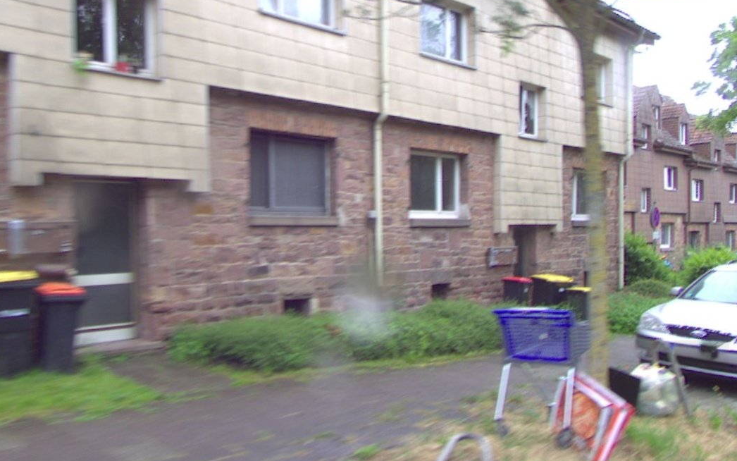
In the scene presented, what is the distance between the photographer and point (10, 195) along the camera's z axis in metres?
7.08

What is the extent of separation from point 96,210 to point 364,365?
13.6 ft

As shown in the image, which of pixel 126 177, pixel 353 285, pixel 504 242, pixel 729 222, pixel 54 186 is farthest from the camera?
pixel 729 222

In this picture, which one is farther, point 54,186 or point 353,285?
point 353,285

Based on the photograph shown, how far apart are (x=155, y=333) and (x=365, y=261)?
13.2 feet

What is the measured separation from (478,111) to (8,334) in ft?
31.3

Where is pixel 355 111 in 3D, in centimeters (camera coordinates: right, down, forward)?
(-23, -180, 1122)

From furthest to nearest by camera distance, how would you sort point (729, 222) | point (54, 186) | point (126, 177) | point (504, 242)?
point (729, 222) → point (504, 242) → point (126, 177) → point (54, 186)

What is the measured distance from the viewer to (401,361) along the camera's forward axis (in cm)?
904

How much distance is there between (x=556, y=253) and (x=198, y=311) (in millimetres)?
9662

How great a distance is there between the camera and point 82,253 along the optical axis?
7817 mm

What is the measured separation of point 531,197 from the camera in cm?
1499

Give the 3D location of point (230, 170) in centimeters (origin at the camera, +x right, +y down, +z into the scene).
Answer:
(-188, -78, 934)

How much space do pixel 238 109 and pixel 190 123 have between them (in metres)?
0.97

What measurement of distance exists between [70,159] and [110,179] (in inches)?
33.1

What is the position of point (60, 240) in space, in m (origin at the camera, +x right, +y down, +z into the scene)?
(-3.39, 0.10, 7.33)

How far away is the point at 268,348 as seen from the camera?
7.98 m

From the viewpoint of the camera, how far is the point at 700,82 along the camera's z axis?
1724 centimetres

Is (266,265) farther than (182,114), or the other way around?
(266,265)

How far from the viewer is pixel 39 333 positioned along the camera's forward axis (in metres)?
6.97

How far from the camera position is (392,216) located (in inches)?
469

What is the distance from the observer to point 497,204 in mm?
14299
